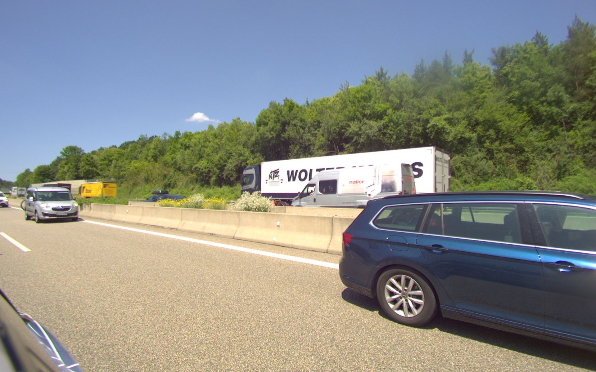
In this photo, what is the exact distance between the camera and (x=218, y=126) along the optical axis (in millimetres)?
73900

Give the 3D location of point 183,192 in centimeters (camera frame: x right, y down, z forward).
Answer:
(-2233, 151, 6305)

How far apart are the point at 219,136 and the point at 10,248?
57442 millimetres

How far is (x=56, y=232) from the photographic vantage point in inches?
464

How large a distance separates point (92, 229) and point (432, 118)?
3079 centimetres

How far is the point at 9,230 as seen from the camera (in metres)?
12.8

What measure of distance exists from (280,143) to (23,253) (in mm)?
43894

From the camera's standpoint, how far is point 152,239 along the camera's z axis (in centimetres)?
996

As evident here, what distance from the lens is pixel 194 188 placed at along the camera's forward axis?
63.0m

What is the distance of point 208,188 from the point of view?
59.0 meters

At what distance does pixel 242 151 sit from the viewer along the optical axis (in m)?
52.4

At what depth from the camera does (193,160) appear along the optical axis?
206 feet

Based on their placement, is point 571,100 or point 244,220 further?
point 571,100

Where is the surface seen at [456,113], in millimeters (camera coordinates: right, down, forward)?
(17005, -7253, 32329)

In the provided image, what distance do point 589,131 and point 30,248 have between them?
36.5m

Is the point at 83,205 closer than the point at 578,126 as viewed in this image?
Yes

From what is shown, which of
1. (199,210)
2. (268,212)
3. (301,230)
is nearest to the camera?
(301,230)

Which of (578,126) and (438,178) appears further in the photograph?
(578,126)

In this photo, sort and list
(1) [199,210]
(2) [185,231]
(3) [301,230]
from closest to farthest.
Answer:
(3) [301,230]
(2) [185,231]
(1) [199,210]

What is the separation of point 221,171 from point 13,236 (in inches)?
1794

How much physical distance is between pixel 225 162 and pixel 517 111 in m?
42.0

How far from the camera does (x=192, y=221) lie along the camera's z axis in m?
11.3

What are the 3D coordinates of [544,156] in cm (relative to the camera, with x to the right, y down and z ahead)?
(2170, -239, 2674)
